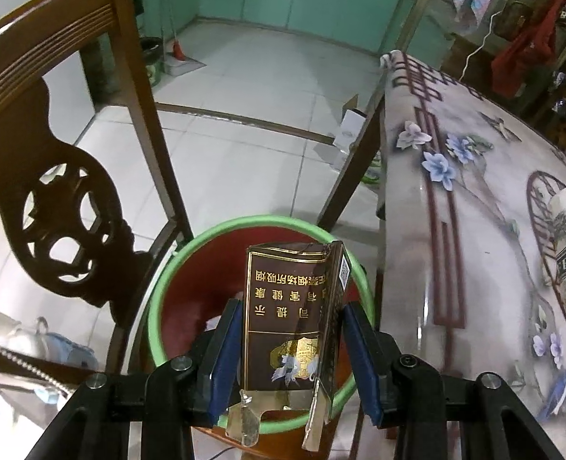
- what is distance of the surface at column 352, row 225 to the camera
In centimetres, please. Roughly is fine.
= 117
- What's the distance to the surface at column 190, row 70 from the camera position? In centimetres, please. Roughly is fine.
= 160
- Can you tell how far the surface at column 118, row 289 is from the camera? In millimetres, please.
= 386
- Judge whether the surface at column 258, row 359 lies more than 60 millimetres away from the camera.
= yes
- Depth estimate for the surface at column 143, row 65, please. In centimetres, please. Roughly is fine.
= 29
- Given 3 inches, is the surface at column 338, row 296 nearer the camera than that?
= no
